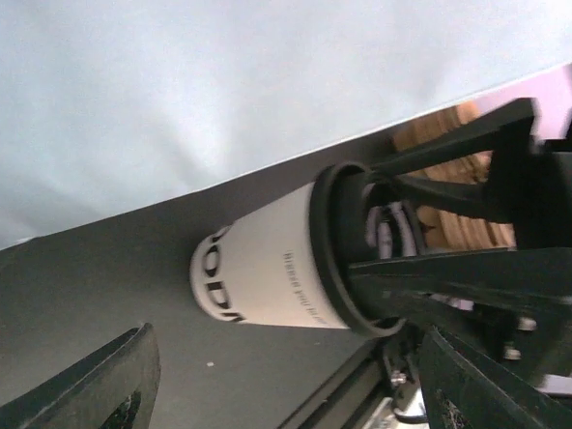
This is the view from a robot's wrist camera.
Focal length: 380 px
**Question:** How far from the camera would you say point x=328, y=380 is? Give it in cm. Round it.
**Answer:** ~31 centimeters

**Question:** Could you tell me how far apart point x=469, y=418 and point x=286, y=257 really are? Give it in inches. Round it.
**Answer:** ~4 inches

